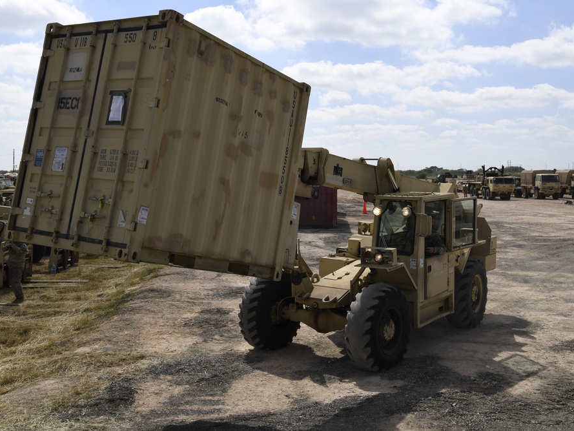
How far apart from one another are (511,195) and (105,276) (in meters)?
44.0

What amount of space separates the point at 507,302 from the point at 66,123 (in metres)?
10.2

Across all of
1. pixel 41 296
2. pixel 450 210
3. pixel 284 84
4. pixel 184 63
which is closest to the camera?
pixel 184 63

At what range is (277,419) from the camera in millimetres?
6667

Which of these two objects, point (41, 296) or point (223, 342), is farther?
point (41, 296)

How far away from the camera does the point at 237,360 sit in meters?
8.81

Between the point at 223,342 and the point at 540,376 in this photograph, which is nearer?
the point at 540,376

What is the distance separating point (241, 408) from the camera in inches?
276

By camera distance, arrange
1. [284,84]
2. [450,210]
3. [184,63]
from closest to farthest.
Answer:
1. [184,63]
2. [284,84]
3. [450,210]

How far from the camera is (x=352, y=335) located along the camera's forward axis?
25.8ft

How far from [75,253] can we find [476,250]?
41.1 ft

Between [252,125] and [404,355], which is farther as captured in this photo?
[404,355]

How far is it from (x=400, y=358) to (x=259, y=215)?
295 cm

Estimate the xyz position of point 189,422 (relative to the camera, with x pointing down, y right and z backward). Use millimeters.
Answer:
(2318, -1094, -6594)

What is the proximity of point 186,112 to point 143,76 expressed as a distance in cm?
58

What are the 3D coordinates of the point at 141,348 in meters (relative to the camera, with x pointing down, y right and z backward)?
(2.12, -2.32, -9.36)

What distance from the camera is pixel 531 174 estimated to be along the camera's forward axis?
49591 mm

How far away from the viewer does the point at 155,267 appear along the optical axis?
17.7 m

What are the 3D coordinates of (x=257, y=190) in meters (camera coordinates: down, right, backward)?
(-0.32, -0.37, -7.43)

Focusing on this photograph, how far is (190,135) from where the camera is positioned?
258 inches

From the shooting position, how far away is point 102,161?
21.0ft

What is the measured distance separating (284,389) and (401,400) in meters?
1.52

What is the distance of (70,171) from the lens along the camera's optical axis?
6621mm
